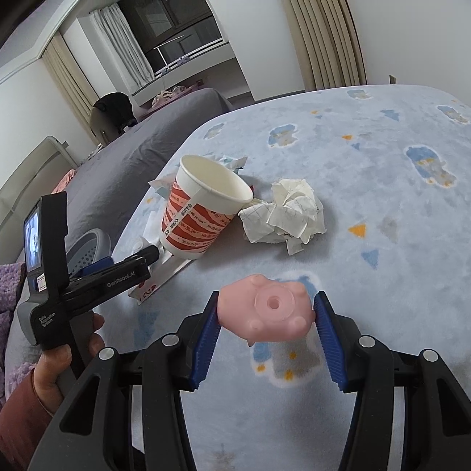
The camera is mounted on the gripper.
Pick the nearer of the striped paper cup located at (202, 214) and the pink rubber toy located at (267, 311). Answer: pink rubber toy
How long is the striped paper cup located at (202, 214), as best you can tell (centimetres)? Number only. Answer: 9.6
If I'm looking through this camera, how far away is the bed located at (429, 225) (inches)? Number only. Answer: 6.3
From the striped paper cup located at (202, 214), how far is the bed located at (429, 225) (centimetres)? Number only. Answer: 19.7
